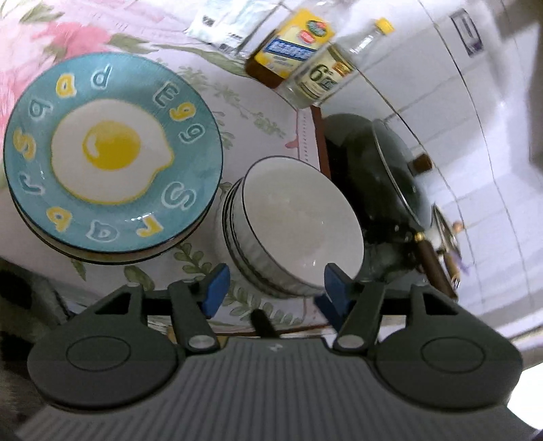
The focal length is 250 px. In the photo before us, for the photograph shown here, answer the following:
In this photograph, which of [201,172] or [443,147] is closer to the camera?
[201,172]

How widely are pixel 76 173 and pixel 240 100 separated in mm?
270

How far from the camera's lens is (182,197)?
0.671 ft

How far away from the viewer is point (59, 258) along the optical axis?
140 millimetres

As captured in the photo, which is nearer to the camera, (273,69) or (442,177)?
(273,69)

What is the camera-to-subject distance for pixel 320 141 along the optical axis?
18.71 inches

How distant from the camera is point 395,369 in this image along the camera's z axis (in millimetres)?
46

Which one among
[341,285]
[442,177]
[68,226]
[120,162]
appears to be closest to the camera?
[341,285]

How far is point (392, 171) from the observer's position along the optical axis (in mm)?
387

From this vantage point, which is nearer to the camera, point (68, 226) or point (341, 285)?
point (341, 285)

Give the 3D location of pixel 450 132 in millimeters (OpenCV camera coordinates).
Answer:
(497, -217, 564)

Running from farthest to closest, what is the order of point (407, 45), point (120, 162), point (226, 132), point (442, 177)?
point (442, 177), point (407, 45), point (226, 132), point (120, 162)

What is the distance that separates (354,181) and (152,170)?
333 mm

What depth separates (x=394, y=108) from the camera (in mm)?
527

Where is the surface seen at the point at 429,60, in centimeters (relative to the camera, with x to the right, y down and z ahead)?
(33.2, -31.7, 39.6)

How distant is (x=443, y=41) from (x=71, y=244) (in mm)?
639

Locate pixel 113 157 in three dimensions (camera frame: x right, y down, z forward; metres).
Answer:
(-0.136, -0.043, 0.180)

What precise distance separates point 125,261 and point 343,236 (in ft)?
0.569

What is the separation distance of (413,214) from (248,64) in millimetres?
389

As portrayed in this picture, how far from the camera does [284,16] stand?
0.354 meters

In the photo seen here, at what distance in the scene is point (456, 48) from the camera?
1.140 feet

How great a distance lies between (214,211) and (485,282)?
97.9 cm

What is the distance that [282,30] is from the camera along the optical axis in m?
0.336
